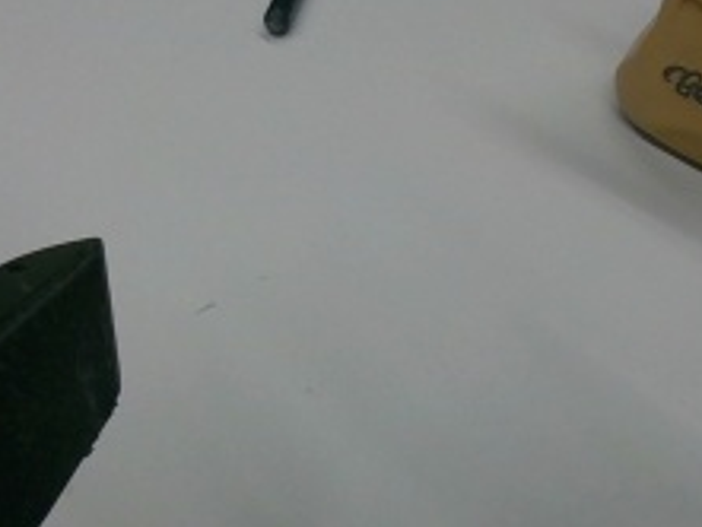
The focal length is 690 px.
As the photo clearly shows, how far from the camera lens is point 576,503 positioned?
0.172 metres

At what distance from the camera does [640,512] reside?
170mm

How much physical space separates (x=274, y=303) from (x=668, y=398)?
0.116 m

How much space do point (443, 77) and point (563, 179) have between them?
0.239 feet

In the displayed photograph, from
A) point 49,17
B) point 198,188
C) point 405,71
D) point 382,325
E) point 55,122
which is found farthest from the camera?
point 49,17

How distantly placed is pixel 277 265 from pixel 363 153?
2.35 inches

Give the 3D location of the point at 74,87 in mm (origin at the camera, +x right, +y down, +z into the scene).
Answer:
(-111, -72, 280)

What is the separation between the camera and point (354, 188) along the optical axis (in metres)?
0.242

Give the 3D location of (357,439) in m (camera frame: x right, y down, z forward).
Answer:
(0.002, 0.046, 0.183)

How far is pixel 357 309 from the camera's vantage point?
21.0cm

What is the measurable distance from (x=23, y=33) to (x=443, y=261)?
219 mm

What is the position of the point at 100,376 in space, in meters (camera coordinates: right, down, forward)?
(-0.031, 0.014, 0.087)

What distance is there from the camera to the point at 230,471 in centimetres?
17.9

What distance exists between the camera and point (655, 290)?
0.213m

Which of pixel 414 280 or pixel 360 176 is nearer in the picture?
pixel 414 280

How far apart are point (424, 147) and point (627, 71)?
0.271ft

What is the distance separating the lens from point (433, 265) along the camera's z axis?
0.220 metres

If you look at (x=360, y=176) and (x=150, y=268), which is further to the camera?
(x=360, y=176)

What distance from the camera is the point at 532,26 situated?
30.9 cm

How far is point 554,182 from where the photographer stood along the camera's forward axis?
0.243 meters

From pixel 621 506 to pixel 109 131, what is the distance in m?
0.213

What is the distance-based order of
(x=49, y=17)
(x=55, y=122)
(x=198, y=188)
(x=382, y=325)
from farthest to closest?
1. (x=49, y=17)
2. (x=55, y=122)
3. (x=198, y=188)
4. (x=382, y=325)

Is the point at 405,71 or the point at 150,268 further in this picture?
the point at 405,71
